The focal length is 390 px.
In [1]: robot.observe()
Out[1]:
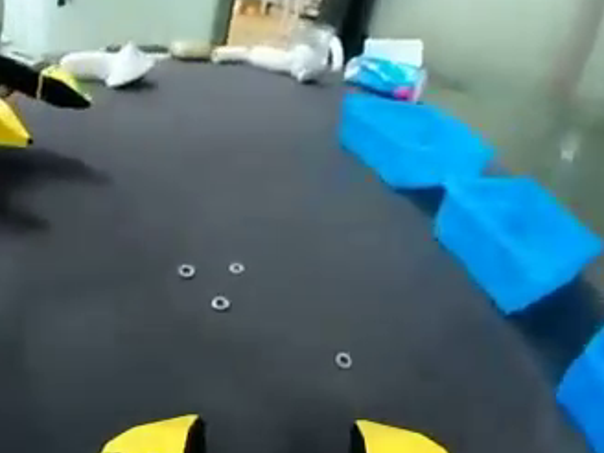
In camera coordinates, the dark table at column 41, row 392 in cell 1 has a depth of 144 millimetres.
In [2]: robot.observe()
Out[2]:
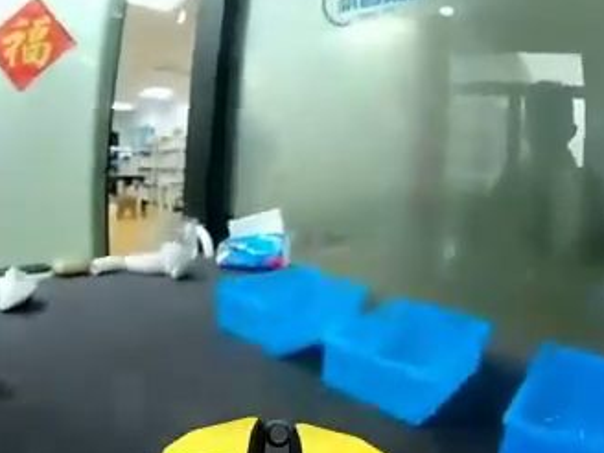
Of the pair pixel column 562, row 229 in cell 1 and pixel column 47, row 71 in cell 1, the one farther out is pixel column 562, row 229 in cell 1.
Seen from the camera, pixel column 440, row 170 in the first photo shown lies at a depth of 401 millimetres.
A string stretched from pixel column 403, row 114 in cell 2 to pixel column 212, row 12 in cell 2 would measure 606 millimetres.
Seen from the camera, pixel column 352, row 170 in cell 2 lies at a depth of 688 millimetres.
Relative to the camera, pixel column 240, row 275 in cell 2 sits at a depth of 694 millimetres.
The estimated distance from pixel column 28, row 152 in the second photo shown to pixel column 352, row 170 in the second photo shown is 1456 millimetres.
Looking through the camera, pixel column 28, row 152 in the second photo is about 1367 millimetres away.
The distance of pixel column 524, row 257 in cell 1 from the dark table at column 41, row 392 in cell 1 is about 320 millimetres.
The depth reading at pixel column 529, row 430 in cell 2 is 201 millimetres.
